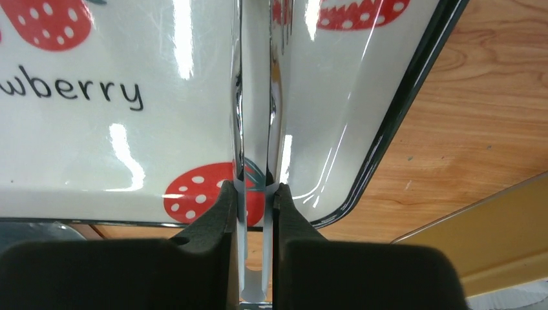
- From the camera, how far is pixel column 306, row 138? Answer in cm. A rough figure will do.
= 15
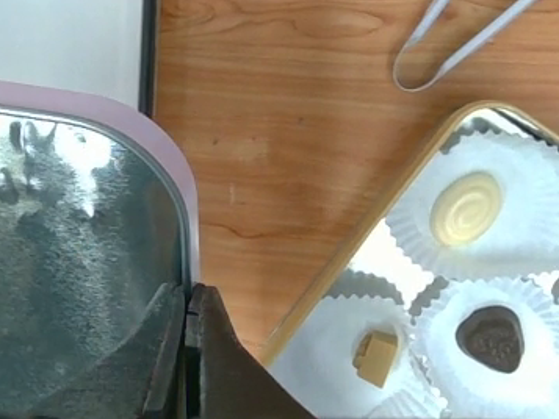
- From the camera, how far is pixel column 467, row 22? Answer in cm. A rough figure will do.
= 33
